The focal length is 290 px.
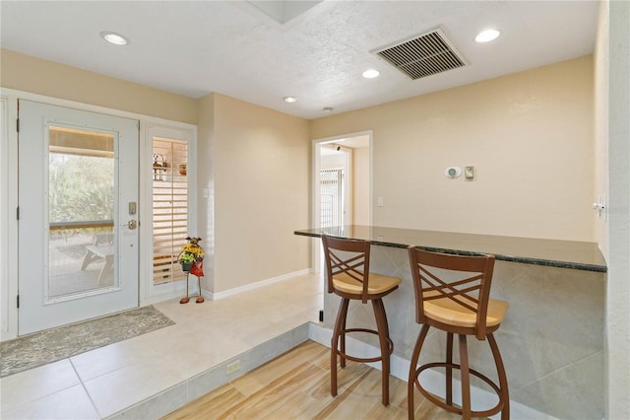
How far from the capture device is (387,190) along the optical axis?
3.86m

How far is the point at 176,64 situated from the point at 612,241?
10.9 ft

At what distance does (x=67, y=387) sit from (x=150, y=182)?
208 centimetres

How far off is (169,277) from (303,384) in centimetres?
225

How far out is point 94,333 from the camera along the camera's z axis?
8.63ft

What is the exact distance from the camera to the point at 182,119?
11.8 ft

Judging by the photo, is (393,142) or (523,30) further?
(393,142)

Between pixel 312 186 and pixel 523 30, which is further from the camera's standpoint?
pixel 312 186

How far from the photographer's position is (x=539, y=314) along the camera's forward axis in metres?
1.64

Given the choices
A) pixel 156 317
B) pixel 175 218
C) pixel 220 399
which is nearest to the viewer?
pixel 220 399

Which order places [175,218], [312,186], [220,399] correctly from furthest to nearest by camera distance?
[312,186] → [175,218] → [220,399]

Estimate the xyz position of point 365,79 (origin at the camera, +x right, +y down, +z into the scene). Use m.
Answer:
(0.54, -1.39, 3.10)

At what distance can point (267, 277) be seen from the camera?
4.14 metres

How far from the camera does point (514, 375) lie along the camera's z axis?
1720mm

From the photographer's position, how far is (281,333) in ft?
8.52

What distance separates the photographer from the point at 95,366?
6.95ft

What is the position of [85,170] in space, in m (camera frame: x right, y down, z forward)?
(-2.28, -0.40, 2.90)

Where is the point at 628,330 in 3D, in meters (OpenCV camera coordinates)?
(1.23, 0.47, 1.15)

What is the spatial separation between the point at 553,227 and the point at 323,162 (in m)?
4.38

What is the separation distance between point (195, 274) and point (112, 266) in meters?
0.83

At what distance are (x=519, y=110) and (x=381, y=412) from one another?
2.96 meters

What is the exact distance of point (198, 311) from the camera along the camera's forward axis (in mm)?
3178

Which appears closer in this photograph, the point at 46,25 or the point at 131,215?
the point at 46,25
